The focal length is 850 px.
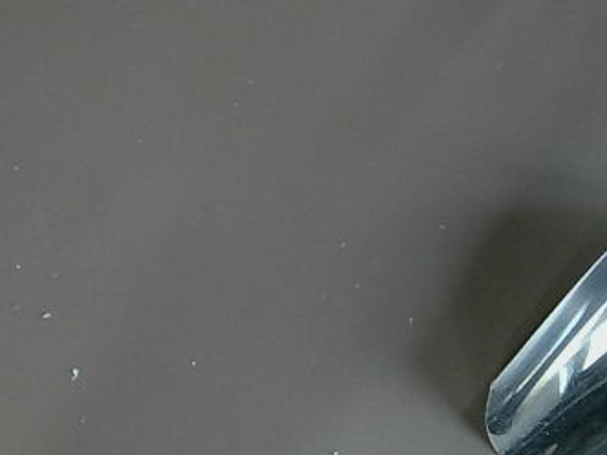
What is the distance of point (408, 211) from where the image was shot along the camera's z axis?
0.36m

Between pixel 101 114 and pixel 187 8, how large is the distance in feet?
0.20

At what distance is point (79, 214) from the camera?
371 mm

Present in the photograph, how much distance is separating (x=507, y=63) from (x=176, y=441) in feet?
0.71

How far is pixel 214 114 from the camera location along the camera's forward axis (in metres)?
0.37

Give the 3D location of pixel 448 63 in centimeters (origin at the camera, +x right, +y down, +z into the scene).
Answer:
(6.5, -7.3, 37.1)

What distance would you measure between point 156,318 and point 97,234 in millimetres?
44

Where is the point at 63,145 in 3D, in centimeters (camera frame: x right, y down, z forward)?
(-10.3, -3.6, 37.5)

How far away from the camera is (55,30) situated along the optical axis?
38.1 cm

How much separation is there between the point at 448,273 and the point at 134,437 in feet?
0.48

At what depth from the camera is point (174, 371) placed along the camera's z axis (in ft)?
1.18

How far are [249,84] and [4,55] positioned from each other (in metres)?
0.11

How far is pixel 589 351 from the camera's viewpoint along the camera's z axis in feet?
1.10

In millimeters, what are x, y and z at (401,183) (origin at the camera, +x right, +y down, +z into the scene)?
(43, -19, 366)

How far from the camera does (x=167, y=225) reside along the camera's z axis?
1.208 feet

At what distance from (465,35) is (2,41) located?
0.20 metres

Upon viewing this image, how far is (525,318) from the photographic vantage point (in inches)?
14.04

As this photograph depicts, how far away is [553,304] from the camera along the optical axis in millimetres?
357
